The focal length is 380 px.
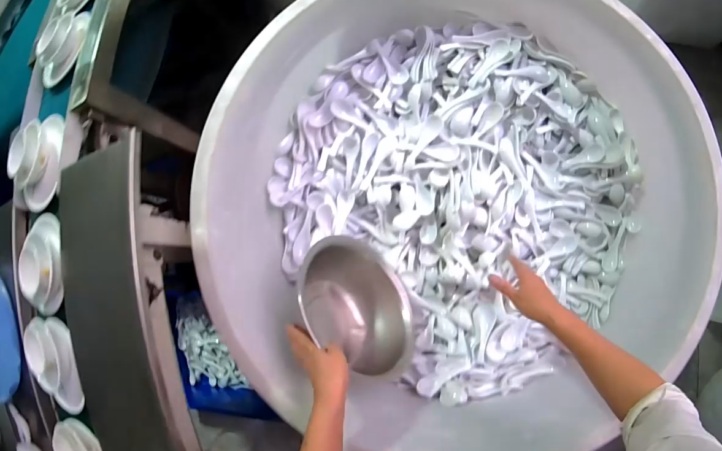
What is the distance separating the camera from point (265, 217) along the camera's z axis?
2.381 ft

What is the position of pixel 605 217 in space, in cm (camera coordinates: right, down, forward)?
(49.1, -1.7, 65.0)

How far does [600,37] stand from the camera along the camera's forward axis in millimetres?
570

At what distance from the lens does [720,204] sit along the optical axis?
0.391 m

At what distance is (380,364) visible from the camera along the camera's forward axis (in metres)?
0.635

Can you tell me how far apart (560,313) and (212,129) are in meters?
0.591

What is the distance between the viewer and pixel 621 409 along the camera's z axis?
32.2 cm

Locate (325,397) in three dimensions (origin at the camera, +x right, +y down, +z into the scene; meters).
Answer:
(-0.050, 0.212, 0.434)

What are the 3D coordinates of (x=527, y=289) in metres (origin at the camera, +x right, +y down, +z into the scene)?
(0.239, 0.094, 0.502)

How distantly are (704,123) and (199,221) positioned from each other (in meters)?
0.843

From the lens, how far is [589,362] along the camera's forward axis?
0.389 metres

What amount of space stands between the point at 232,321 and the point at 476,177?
1.610 feet

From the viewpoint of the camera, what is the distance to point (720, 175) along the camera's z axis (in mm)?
395

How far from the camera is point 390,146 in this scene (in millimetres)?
727

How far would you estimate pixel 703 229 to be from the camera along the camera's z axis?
0.416 meters

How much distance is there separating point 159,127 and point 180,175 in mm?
205
